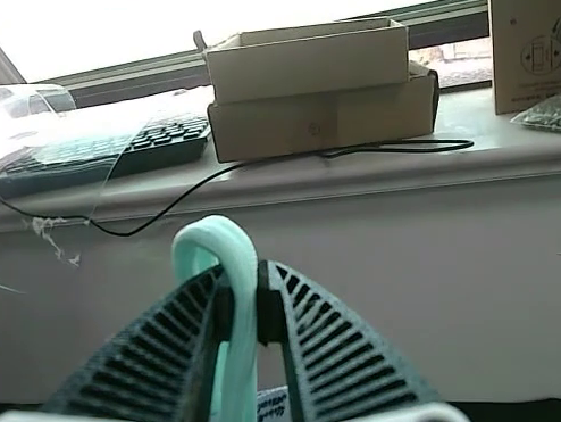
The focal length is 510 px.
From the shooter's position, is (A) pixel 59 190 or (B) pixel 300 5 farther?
(B) pixel 300 5

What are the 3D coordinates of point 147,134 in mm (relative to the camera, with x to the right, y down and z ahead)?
(-128, -73, 489)

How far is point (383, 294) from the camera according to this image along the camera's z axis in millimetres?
450

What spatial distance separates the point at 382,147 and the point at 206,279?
0.297 metres

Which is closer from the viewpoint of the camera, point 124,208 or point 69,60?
point 124,208

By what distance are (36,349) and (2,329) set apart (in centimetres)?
4.3

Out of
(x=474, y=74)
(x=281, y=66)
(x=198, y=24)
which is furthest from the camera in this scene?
(x=198, y=24)

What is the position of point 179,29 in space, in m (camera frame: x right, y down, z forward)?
(-0.154, -0.278, 0.774)

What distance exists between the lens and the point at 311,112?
39.3 centimetres

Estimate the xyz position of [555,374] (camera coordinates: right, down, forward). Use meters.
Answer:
(0.235, 0.139, 0.454)

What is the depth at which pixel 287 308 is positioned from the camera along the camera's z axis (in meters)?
0.115

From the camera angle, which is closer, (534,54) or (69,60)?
(534,54)

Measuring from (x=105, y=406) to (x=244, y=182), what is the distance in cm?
32.6

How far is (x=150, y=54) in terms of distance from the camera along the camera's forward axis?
0.803 metres

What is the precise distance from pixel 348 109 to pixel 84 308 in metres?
0.332

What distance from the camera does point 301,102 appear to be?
15.37 inches

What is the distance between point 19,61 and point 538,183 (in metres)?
0.797

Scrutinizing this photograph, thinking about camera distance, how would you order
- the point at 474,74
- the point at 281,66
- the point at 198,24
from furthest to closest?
the point at 198,24 → the point at 474,74 → the point at 281,66

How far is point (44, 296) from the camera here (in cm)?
52.8

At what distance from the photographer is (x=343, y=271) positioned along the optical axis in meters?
0.447

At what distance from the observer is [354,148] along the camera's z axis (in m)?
0.404

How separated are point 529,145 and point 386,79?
109 mm

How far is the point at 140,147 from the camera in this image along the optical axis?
460 millimetres
